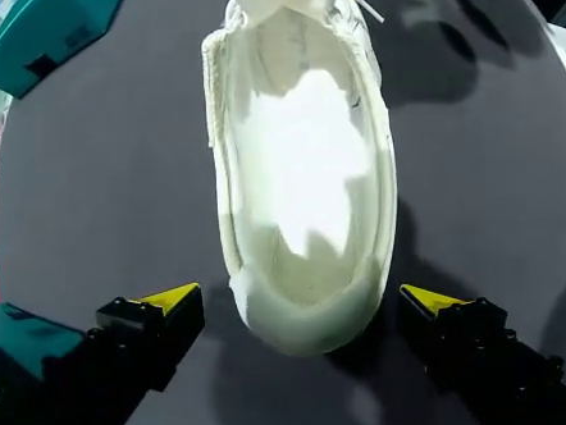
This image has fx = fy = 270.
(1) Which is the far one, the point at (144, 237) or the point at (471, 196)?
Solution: point at (144, 237)
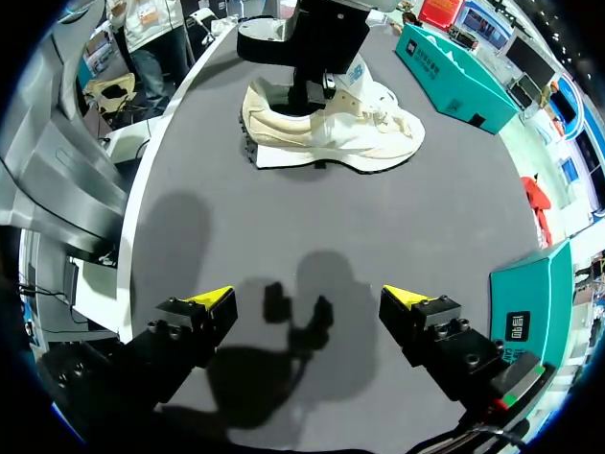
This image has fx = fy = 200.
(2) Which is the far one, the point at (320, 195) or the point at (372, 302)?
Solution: point at (320, 195)
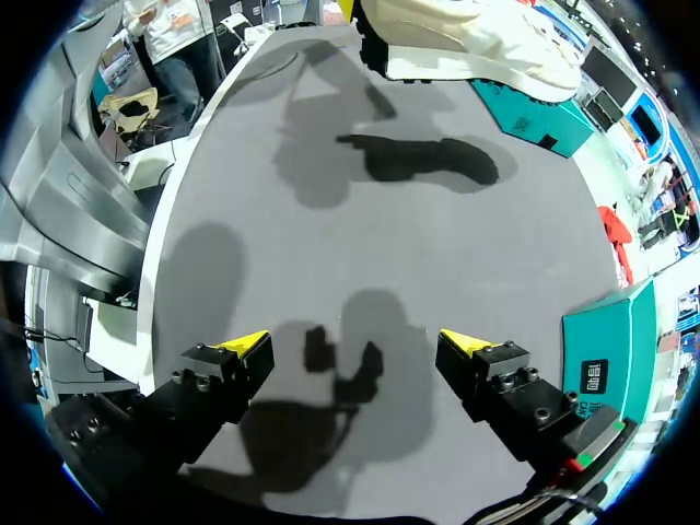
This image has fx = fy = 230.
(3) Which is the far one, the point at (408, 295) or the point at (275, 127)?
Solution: point at (275, 127)
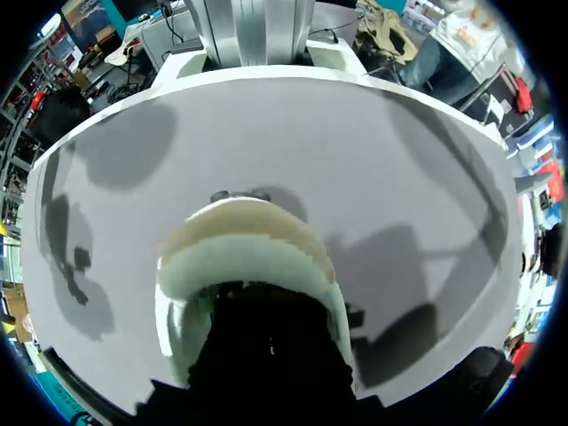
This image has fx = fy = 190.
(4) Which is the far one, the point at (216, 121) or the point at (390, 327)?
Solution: point at (216, 121)
